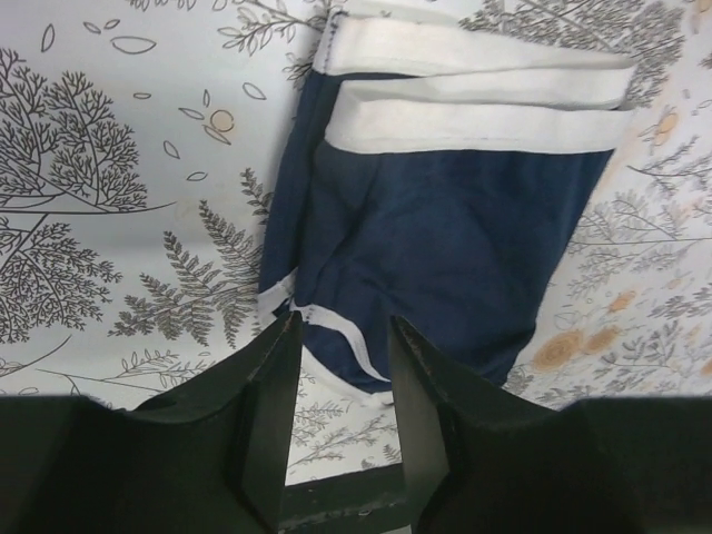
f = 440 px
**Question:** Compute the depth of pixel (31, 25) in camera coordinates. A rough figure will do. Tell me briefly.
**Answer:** 11 centimeters from the camera.

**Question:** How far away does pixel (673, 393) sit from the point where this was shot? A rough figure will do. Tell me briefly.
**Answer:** About 45 centimeters from the camera.

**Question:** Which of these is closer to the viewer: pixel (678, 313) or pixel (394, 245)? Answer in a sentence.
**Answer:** Pixel (394, 245) sits closer.

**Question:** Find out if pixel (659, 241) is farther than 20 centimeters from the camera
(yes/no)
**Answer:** Yes

